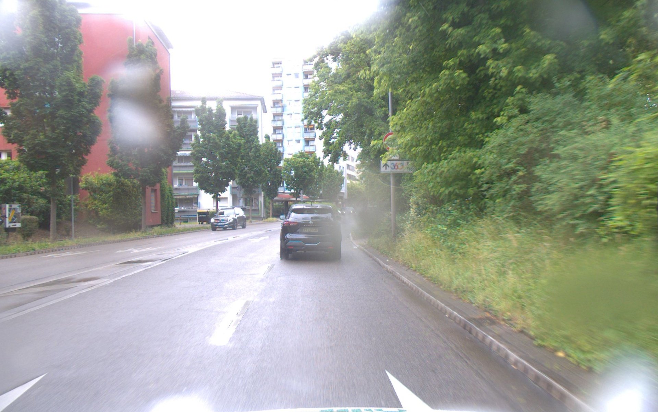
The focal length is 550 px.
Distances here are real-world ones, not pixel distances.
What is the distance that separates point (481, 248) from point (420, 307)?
180 cm

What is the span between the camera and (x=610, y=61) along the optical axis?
40.2 feet

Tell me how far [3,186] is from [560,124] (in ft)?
91.0

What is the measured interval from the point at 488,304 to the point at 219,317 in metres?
3.87

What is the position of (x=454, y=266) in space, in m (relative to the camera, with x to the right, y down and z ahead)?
(2.34, 1.18, 10.73)

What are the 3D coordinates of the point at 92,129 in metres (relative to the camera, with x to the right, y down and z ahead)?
(-11.39, -3.26, 26.03)

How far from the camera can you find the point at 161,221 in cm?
4419

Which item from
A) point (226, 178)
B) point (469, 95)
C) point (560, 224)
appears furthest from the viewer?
point (226, 178)

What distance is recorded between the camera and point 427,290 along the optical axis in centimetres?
1013

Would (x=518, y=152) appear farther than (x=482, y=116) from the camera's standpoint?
No

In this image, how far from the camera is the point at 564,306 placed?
6091 millimetres

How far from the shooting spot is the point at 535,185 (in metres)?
10.1

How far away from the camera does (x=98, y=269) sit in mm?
15101

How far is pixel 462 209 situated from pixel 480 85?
3097mm

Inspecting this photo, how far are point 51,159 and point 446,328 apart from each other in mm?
21246

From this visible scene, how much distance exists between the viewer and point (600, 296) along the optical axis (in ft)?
19.1

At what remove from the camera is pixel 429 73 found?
14529 millimetres

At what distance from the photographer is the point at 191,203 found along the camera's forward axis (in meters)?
73.3

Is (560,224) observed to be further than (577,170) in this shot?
Yes

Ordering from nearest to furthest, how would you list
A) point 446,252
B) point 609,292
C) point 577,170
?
point 609,292 → point 577,170 → point 446,252

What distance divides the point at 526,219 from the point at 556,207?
8.91ft

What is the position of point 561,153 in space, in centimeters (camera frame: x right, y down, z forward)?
(340, -69, 826)

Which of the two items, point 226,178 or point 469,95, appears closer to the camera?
point 469,95
